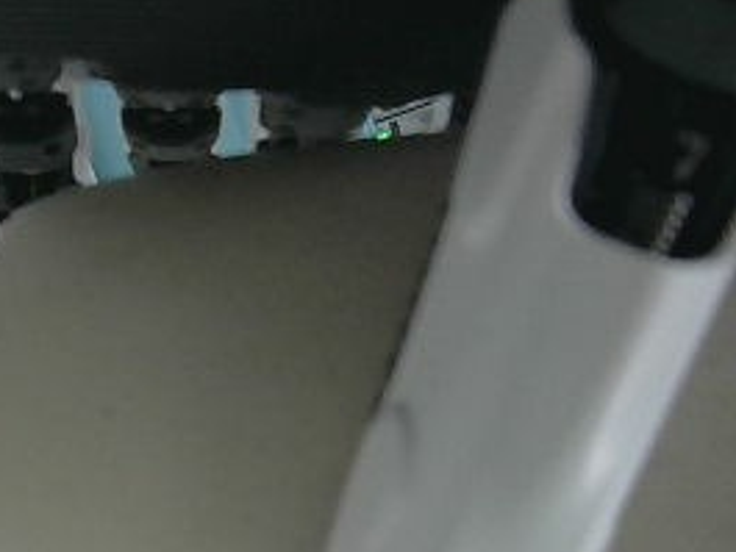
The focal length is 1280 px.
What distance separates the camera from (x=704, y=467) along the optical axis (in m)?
0.10

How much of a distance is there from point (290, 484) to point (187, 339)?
0.051ft

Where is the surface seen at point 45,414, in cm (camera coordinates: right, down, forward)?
(-2.9, 1.3, 11.4)

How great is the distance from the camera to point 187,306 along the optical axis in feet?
0.36

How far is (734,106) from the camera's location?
0.246 ft

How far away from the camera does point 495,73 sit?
0.266ft

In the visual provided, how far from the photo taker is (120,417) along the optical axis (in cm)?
11.1

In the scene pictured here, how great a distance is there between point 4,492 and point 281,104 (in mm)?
46

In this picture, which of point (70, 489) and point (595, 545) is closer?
point (595, 545)

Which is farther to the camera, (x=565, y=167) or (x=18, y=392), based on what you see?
(x=18, y=392)

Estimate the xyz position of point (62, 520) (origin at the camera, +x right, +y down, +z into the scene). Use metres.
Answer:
(-0.028, 0.022, 0.115)

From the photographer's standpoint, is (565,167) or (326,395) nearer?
(565,167)

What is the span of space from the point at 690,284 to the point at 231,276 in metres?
0.04

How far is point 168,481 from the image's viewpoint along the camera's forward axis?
109 millimetres

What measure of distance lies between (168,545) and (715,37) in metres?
0.06

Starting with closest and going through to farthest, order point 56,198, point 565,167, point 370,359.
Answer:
point 565,167
point 370,359
point 56,198

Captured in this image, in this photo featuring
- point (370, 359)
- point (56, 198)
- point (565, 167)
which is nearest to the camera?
point (565, 167)

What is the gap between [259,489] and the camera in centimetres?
10.6

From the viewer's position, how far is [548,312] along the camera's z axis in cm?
7.8

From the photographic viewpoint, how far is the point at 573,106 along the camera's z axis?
7.6cm

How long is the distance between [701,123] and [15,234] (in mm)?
72

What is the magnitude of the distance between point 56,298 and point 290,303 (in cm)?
2.4

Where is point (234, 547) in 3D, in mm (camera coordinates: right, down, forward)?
(-11, 23, 108)
